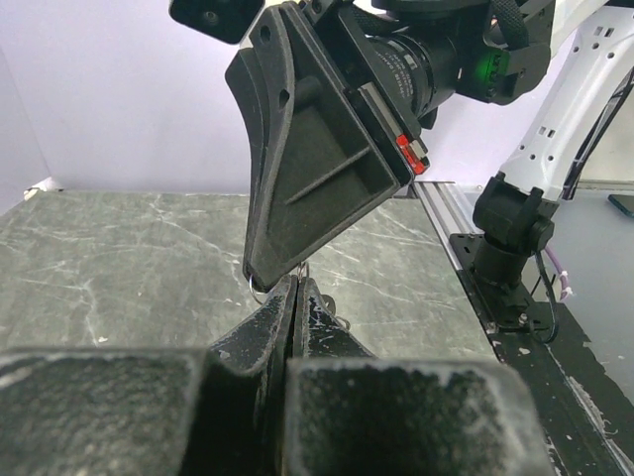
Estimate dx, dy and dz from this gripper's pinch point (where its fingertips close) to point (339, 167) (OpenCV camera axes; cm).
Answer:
(0.9, -5.1, 2.4)

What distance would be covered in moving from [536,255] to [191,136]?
0.59 metres

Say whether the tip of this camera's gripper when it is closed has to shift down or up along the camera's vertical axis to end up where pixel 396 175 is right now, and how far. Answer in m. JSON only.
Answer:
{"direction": "up", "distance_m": 0.049}

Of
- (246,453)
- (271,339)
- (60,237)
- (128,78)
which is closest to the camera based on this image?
(246,453)

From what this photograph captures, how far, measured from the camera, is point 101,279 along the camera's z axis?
1.700 ft

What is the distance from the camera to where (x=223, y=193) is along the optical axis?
78.3cm

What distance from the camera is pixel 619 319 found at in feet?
1.62

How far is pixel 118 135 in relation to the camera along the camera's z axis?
0.71 meters

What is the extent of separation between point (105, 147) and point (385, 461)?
0.82m

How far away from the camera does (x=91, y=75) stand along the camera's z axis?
0.65m

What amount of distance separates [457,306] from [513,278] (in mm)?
87

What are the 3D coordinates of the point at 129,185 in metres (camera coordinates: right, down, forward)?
(-0.372, -0.109, 0.769)

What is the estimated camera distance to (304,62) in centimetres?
17.5

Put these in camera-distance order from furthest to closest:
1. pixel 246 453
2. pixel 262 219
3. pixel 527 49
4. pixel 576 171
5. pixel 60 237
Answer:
pixel 576 171 → pixel 60 237 → pixel 527 49 → pixel 262 219 → pixel 246 453

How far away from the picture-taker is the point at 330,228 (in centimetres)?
17.2

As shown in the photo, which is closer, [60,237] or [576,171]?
[60,237]

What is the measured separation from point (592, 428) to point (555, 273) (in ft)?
0.81

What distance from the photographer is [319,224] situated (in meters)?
0.17

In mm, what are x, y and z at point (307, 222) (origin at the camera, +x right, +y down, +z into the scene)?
(-4, -8, 167)

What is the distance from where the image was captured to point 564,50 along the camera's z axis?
0.63 meters

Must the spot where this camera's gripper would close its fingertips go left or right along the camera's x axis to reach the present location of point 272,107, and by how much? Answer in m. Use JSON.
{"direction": "left", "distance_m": 0.021}

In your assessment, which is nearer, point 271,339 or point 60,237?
point 271,339

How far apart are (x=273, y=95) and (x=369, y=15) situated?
9.1 cm

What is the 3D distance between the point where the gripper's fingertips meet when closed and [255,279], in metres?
0.03

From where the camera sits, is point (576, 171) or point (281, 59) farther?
point (576, 171)

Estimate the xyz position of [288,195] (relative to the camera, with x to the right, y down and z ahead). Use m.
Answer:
(-0.012, -0.019, 0.166)

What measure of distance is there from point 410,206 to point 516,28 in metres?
0.48
